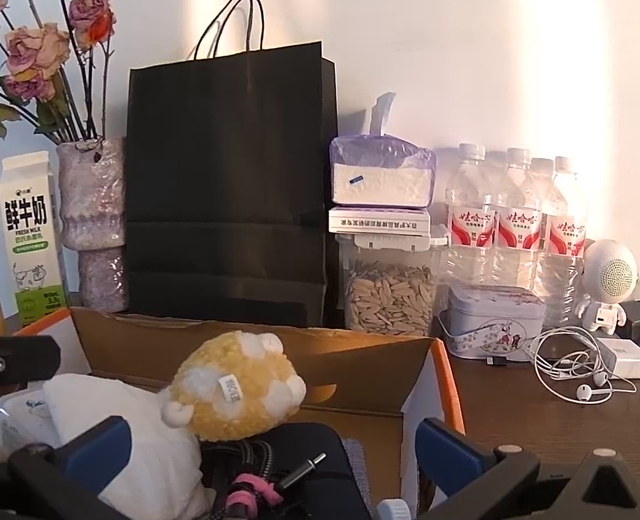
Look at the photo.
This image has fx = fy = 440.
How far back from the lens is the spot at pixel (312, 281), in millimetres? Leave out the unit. 480
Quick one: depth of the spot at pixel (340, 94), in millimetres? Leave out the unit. 545
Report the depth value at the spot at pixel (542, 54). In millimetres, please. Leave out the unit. 483
